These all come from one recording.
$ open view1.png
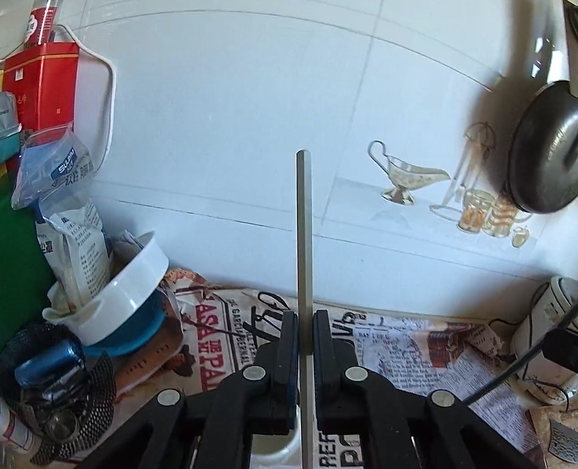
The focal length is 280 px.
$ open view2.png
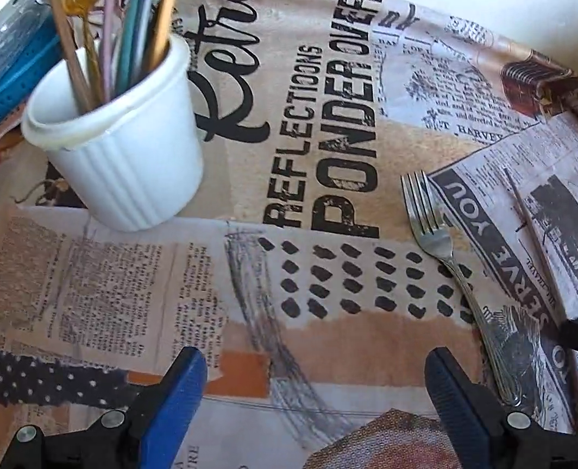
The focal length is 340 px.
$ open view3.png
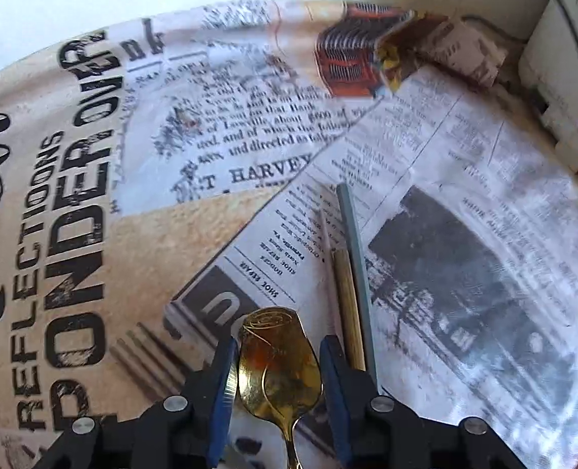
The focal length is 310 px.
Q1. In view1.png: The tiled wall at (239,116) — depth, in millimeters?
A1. Approx. 333 millimetres.

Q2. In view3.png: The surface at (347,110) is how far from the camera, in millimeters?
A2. Approx. 204 millimetres.

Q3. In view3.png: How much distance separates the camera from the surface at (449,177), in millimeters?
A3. Approx. 181 millimetres.

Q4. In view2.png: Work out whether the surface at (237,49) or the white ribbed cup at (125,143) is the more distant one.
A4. The surface at (237,49).

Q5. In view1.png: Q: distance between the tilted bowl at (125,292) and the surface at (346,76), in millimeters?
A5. Approx. 364 millimetres.

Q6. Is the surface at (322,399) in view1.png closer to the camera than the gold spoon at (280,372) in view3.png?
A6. Yes.

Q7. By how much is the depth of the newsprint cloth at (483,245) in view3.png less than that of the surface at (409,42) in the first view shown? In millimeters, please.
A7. 108 millimetres.

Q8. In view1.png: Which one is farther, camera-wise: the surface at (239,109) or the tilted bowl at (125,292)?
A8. The surface at (239,109).

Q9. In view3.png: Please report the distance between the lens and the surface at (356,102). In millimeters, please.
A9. Approx. 210 millimetres.

